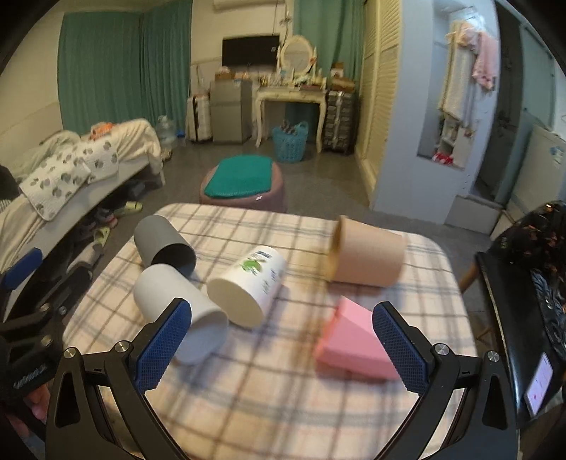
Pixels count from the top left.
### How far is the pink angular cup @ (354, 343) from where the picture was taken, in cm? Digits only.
17

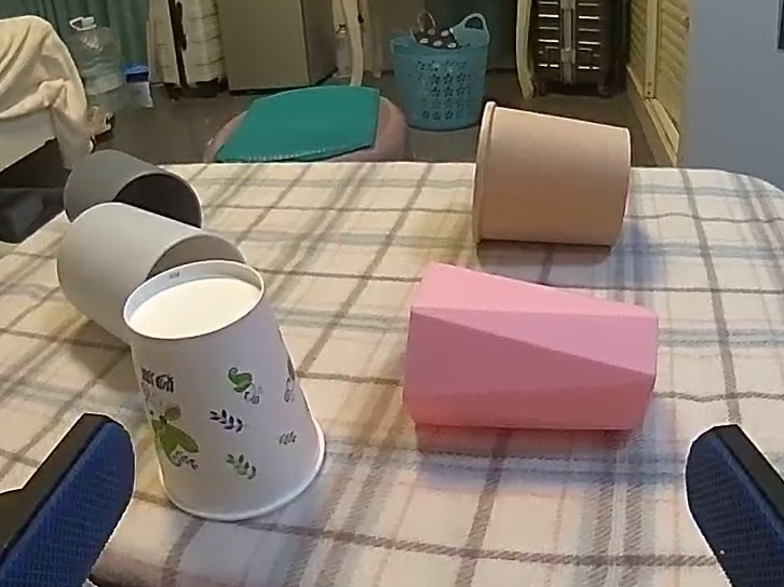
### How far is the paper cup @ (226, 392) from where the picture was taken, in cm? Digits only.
22

